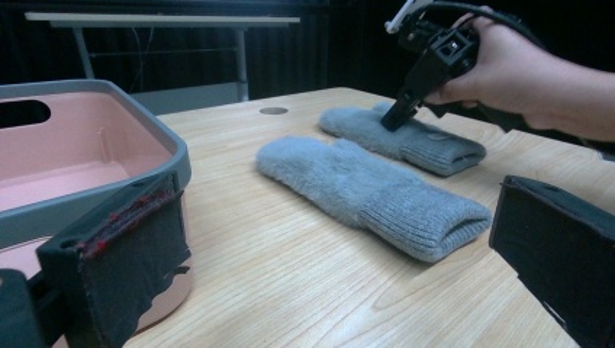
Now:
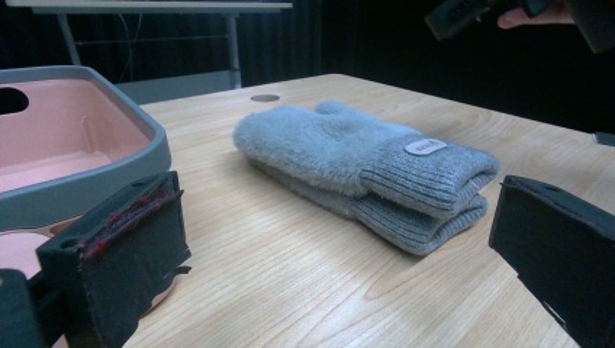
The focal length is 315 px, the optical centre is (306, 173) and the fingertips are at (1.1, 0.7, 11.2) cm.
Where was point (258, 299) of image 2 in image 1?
[270, 307]
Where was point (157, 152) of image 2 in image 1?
[178, 166]
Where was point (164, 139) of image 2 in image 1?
[185, 154]
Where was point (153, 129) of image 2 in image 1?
[174, 143]
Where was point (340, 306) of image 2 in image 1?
[349, 316]
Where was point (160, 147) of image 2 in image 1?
[181, 161]
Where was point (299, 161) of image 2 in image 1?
[310, 186]
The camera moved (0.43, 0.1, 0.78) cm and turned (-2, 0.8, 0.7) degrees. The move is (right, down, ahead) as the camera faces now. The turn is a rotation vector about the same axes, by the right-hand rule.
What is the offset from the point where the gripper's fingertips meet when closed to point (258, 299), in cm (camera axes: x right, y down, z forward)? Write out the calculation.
Match in image 1: (270, 307)
Lens distortion: small
With the camera's turn undone = (270, 307) rotated by (2, -0.8, -0.7) degrees = (268, 295)
Disparity in x = 268 - 258 = 10 px
Pixels from centre = 268 - 306 = -38 px
Depth = (focal length × move right - pixels from centre × move ahead) / disparity = (315 × 0.43 - (-38) × 0.78) / 10 = (135.45 - (-29.64)) / 10 = 165.09 / 10 = 16.5 cm
Right of the camera = (x - centre x) × depth / focal length = (258 - 306) × 16.5 / 315 = -2.5 cm
Down from the camera = (y - centre y) × depth / focal length = (299 - 173) × 16.5 / 315 = 6.6 cm
From the fingertips = (right, down, depth) - fingertips = (-2.5, 6.6, 16.5) - (1.1, 0.7, 11.2) = (-3.6, 5.9, 5.3) cm
Between the fingers? no
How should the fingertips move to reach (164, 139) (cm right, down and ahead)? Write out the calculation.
Match in image 1: (185, 154)
Lens distortion: small
With the camera's turn undone = (185, 154) rotated by (2, -0.8, -0.7) degrees = (179, 144)
Disparity in x = 179 - 164 = 15 px
Pixels from centre = 179 - 306 = -127 px
Depth = (focal length × move right - pixels from centre × move ahead) / disparity = (315 × 0.43 - (-127) × 0.78) / 15 = (135.45 - (-99.06)) / 15 = 234.51 / 15 = 15.6 cm
Right of the camera = (x - centre x) × depth / focal length = (164 - 306) × 15.6 / 315 = -7.0 cm
Down from the camera = (y - centre y) × depth / focal length = (139 - 173) × 15.6 / 315 = -1.7 cm
From the fingertips = (right, down, depth) - fingertips = (-7.0, -1.7, 15.6) - (1.1, 0.7, 11.2) = (-8.1, -2.4, 4.4) cm
Between the fingers? no
